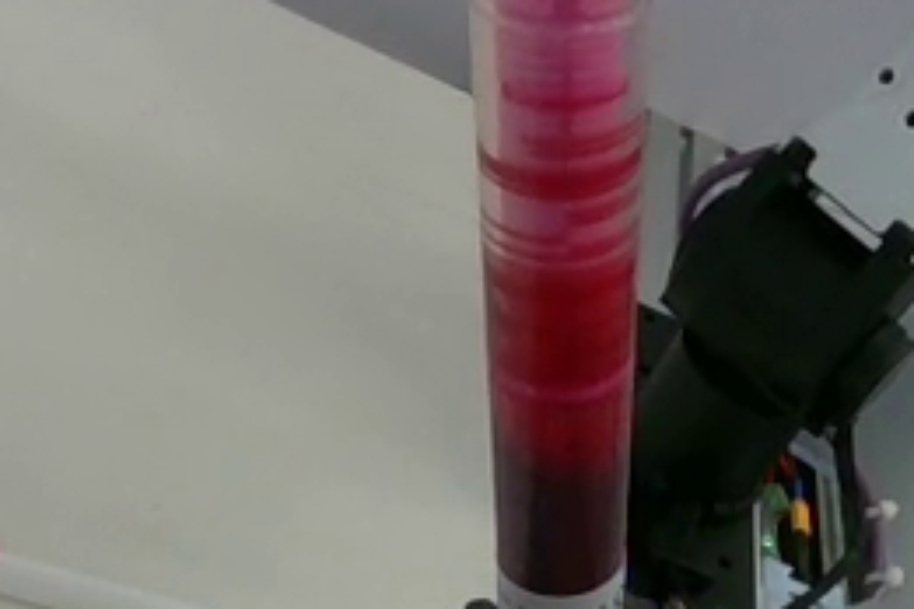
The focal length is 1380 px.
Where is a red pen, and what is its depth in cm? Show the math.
Position in the image: (558, 246)
Opposite edges: (485, 299), (635, 299)
Apparent size = 635 - 485 = 150 px
Actual size ≈ 1.0 cm
Distance = focal length * actual size / apparent size = 1380 * 1.0 / 150 = 9.2 cm
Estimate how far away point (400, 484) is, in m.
0.510
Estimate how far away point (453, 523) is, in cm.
51.0
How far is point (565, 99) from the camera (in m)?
0.082
